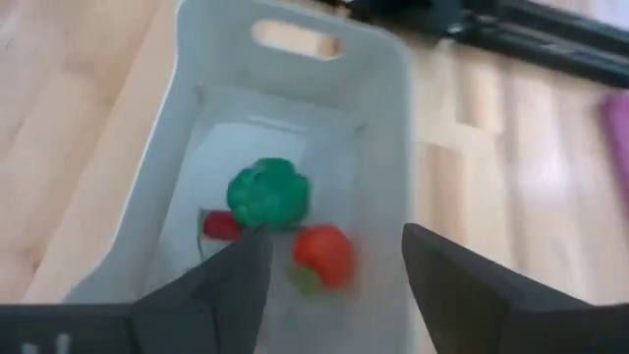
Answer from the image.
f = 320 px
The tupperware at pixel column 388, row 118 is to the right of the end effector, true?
yes
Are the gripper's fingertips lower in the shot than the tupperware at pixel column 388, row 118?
Yes.
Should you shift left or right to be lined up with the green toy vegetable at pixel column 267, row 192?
The green toy vegetable at pixel column 267, row 192? left.
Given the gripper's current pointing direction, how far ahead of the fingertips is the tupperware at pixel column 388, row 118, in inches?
That'd be 4.3 inches.
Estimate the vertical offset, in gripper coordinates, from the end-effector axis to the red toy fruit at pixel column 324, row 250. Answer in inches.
You'd move 1.8 inches down.
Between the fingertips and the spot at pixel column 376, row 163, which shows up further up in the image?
The spot at pixel column 376, row 163 is further up in the image.
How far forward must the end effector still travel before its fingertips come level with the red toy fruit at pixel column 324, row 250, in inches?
About 2.3 inches along the axis.
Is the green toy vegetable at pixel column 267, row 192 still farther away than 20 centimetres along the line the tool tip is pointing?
no
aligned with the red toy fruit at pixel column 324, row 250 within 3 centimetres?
no
